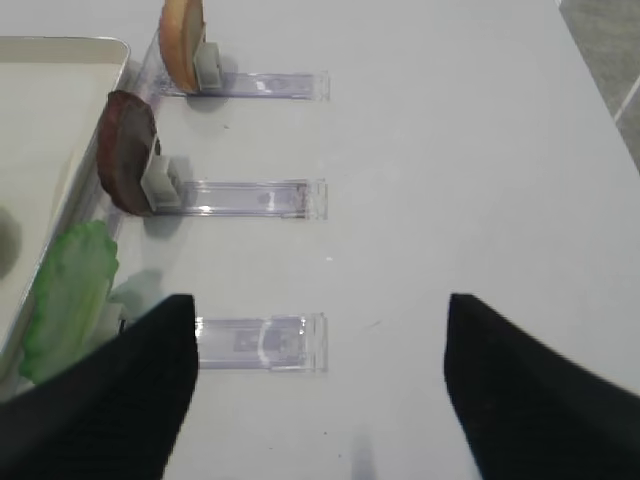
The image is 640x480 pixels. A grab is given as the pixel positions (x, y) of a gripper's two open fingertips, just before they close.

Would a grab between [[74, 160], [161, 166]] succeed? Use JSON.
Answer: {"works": true}

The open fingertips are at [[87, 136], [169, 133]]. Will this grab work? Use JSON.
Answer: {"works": true}

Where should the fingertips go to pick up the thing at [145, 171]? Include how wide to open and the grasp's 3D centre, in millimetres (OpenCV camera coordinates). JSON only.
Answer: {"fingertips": [[87, 136], [167, 139]], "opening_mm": 58, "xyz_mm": [-142, -63, 357]}

